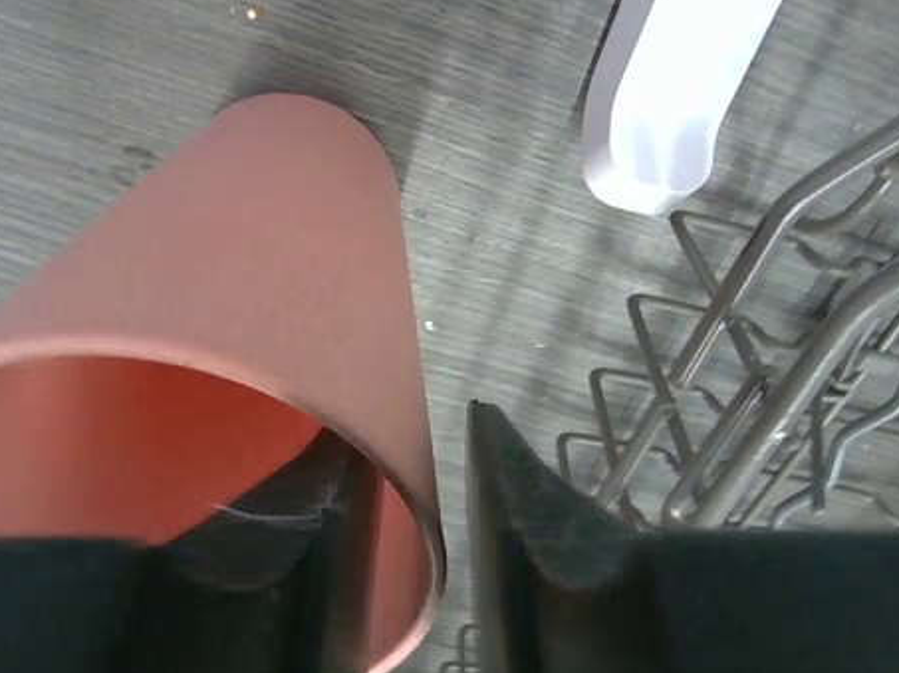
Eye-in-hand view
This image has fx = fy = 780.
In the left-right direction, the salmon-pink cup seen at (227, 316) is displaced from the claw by 24 mm left.
